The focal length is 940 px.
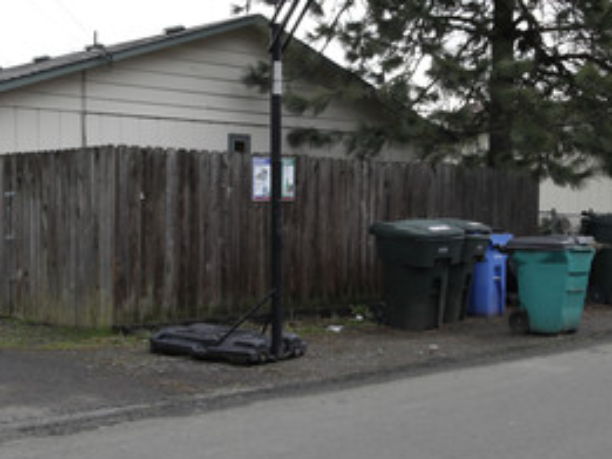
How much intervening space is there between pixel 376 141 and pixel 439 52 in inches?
66.7

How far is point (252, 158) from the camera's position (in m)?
11.1

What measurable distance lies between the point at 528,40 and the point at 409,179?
2.75 m

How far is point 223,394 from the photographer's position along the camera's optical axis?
302 inches

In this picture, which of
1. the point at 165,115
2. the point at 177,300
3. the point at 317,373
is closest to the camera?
the point at 317,373

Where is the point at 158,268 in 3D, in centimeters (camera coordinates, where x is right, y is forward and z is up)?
(-163, 1029, -42)

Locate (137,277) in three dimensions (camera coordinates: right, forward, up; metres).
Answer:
(-1.83, 10.11, -0.52)

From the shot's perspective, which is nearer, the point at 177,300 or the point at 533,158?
the point at 177,300

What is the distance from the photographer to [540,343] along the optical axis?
10631 millimetres

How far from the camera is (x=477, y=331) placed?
37.4 ft

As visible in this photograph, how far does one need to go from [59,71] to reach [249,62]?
350 centimetres

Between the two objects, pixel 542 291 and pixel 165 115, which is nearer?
pixel 542 291

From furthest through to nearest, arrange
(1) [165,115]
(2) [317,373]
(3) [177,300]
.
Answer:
(1) [165,115]
(3) [177,300]
(2) [317,373]

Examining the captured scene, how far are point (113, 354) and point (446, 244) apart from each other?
4.15 m

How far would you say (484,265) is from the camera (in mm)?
12486

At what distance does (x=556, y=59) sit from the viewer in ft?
43.9

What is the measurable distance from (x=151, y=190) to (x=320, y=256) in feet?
8.97

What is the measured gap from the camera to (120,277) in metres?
9.96

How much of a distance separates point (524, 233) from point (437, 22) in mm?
4112

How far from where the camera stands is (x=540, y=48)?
44.7 feet

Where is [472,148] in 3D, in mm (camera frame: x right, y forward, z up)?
(2573, 14552, 1258)

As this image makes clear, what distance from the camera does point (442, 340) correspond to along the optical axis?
34.9 feet

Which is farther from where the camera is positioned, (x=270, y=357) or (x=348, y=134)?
(x=348, y=134)
